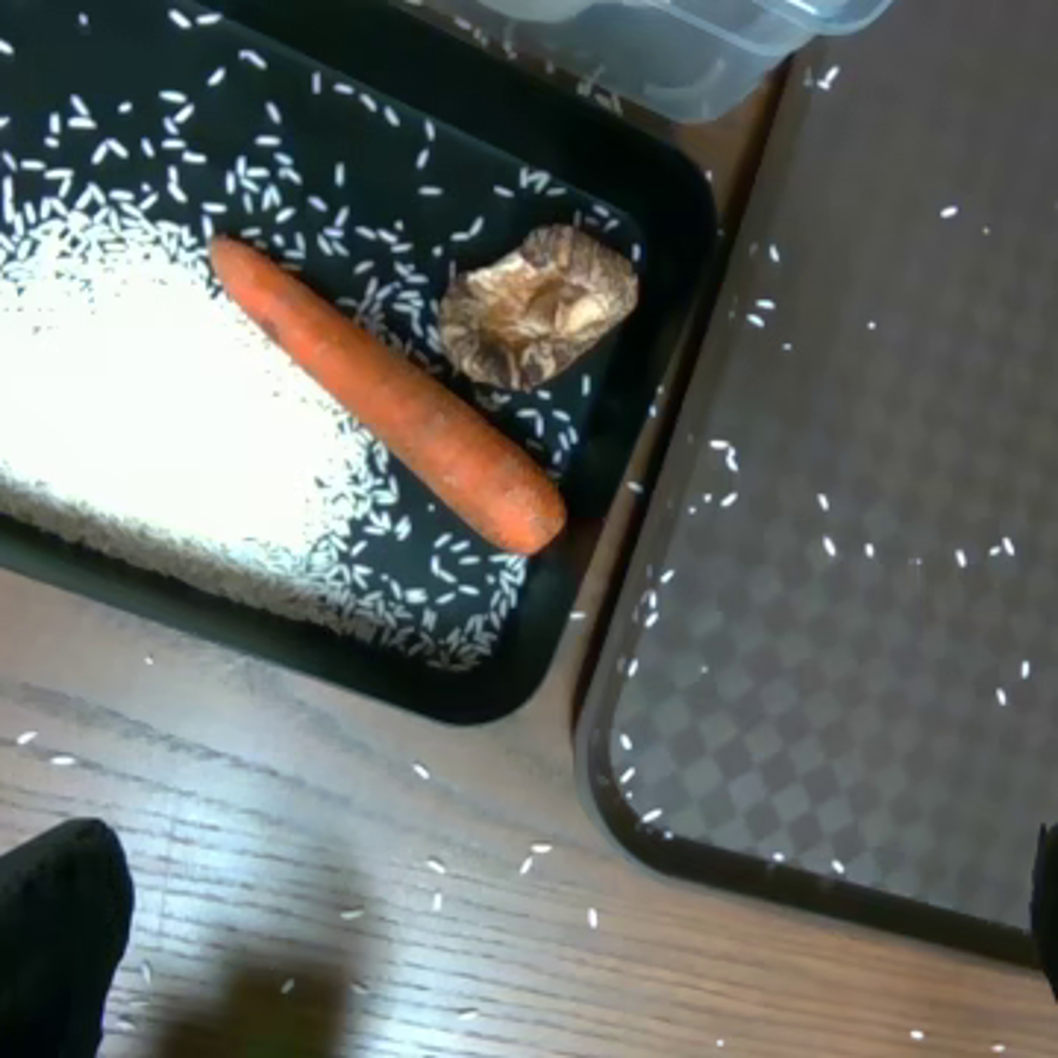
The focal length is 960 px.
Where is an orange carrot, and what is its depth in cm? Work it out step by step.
Pixel: (474, 468)
Endpoints: (231, 239), (550, 539)
Size in the image = √((550 - 231)² + (539 - 239)²) = 438 px
Real size ≈ 13.2 cm
Depth = focal length · real size / size in the image = 960 · 13.2 / 438 = 28.9 cm
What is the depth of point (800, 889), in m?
0.34
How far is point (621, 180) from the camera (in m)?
0.31
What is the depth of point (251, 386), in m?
0.30
